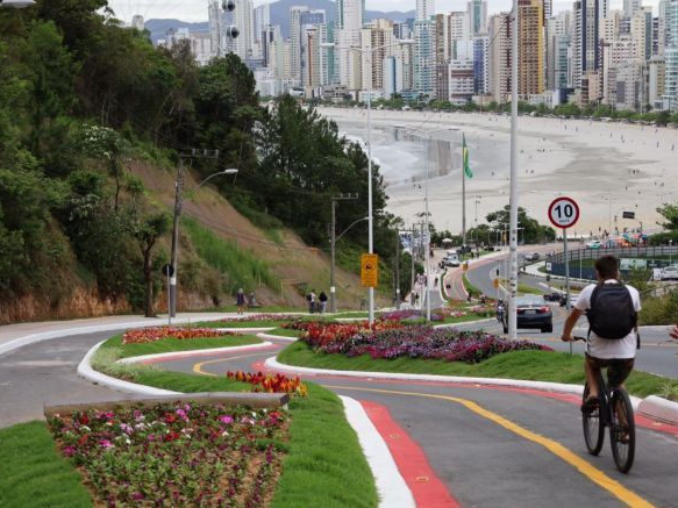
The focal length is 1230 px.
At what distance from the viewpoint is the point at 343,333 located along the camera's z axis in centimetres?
2961

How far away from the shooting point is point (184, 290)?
56720 millimetres

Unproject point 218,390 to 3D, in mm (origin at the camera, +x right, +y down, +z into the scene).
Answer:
(-1553, 1747, 15830)

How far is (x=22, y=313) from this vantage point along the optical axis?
42.9m

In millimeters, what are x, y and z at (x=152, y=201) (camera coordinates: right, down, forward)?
(-8988, -2528, 59516)

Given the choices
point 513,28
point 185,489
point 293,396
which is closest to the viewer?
point 185,489

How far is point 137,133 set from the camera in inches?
2789

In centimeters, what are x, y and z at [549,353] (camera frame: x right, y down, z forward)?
(341, 162, 2003)

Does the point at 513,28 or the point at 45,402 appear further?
the point at 513,28

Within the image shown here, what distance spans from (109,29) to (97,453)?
5979 cm

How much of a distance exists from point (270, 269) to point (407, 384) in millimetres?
47305

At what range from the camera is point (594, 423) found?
10.5 metres

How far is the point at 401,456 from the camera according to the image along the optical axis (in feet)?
37.4

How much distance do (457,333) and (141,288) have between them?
28871 millimetres

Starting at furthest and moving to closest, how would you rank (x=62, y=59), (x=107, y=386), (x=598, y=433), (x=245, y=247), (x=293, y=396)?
(x=245, y=247) > (x=62, y=59) > (x=107, y=386) > (x=293, y=396) > (x=598, y=433)

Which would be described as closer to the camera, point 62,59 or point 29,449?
point 29,449

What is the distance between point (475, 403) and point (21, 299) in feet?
98.6

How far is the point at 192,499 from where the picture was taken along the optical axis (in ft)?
27.4

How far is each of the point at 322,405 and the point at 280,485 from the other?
5.30 metres

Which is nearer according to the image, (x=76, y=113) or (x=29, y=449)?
(x=29, y=449)

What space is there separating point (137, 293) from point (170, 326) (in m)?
11.1

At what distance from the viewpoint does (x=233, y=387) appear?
15653 mm

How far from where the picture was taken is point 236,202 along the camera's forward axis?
75260mm
